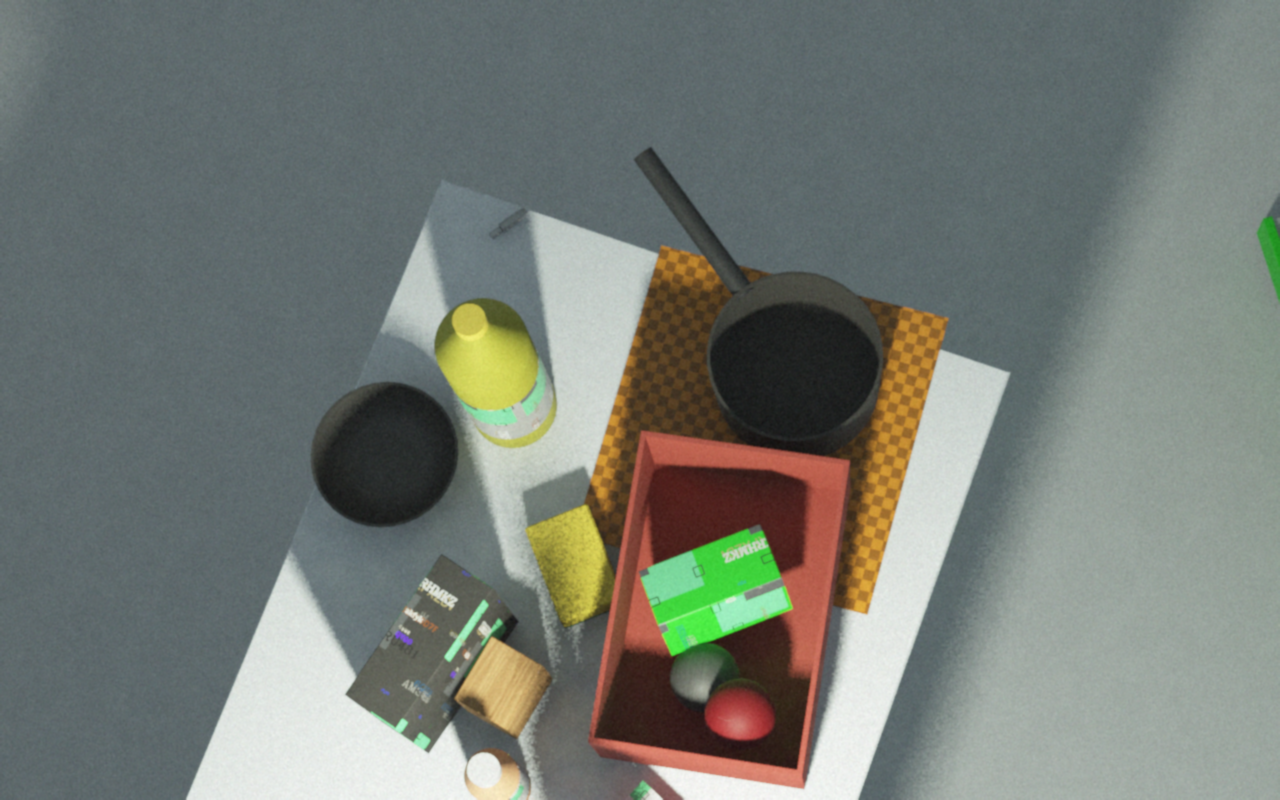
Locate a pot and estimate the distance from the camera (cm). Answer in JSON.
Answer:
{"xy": [782, 345], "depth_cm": 261.9}

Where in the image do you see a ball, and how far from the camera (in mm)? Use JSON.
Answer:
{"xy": [740, 714], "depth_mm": 2425}

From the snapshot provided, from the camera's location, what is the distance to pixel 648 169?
2553 millimetres

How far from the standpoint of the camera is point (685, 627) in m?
2.466

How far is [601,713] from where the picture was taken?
245.3 centimetres

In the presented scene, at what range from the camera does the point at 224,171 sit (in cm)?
364.5

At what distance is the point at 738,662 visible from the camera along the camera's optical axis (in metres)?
2.544

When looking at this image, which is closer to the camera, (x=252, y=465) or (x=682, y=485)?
(x=682, y=485)

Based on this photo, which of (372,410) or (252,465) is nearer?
(372,410)

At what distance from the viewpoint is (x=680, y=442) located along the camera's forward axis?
248.9cm

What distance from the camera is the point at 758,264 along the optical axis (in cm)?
354.6

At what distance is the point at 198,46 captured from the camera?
145.48 inches

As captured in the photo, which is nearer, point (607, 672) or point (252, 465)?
point (607, 672)

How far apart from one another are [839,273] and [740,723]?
121.7cm

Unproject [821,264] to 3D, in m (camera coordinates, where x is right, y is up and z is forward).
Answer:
(0.246, 0.183, 3.539)

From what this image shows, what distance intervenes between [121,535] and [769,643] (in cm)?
128.2

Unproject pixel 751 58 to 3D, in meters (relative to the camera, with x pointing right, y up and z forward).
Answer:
(0.154, 0.473, 3.622)

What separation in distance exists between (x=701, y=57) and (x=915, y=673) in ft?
2.971

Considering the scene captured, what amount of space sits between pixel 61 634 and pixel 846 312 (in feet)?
4.559
